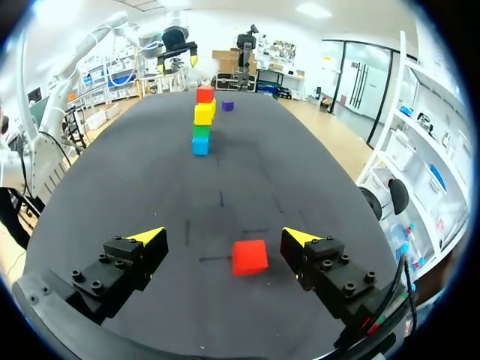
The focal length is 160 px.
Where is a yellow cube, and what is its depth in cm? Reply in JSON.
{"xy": [204, 110], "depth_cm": 26.0}
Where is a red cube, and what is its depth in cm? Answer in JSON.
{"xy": [250, 260], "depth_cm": 13.3}
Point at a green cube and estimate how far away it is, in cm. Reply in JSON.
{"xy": [200, 130], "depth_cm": 29.1}
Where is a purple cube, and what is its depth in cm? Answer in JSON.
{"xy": [227, 105], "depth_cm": 49.9}
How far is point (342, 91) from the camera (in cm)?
301.6
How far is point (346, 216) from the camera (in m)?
0.210
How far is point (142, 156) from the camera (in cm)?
29.2
